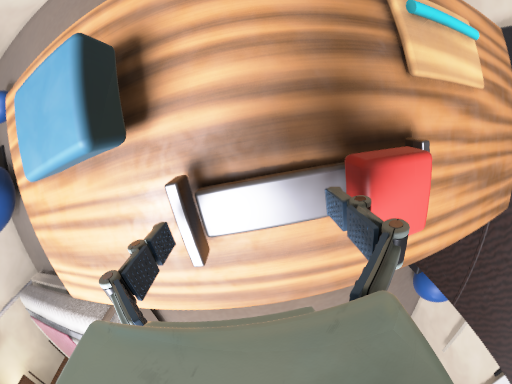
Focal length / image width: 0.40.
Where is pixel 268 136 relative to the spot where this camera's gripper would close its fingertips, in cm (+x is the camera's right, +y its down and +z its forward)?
(2.2, -8.4, 5.2)

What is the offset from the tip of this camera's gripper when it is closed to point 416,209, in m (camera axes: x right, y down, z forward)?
(0.168, -0.005, -0.011)

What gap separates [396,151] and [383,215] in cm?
6.3

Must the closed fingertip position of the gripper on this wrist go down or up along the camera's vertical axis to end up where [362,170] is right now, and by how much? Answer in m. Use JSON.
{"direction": "up", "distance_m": 0.040}

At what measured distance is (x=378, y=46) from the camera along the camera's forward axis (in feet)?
0.59

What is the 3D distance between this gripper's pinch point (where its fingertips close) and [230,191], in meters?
0.05

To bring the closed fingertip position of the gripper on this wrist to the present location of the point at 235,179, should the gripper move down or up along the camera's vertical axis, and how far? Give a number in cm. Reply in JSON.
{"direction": "up", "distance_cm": 3.7}

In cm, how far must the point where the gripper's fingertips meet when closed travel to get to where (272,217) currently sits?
5.9

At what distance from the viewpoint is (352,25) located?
0.569ft

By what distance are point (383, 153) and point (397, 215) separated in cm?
6.0

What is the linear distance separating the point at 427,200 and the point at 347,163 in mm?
98

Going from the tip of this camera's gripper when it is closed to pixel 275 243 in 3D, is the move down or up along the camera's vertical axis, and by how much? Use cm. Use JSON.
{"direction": "down", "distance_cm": 4.6}

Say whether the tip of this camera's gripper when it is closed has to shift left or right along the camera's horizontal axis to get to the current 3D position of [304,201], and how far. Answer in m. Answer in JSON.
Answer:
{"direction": "right", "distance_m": 0.061}

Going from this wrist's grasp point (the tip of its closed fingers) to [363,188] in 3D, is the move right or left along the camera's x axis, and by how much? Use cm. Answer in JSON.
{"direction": "right", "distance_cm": 9.9}

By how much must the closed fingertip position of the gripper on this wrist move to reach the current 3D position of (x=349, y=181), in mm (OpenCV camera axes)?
(97, -33, 11)

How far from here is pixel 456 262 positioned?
65.4cm

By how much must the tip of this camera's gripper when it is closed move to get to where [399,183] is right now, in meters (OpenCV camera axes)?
(0.136, -0.030, -0.019)

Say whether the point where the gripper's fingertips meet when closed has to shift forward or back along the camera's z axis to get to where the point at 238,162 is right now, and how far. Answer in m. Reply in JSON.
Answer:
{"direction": "forward", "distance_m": 0.060}

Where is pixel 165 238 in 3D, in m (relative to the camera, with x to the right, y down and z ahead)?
(-0.077, 0.039, 0.158)

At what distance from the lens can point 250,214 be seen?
0.22m
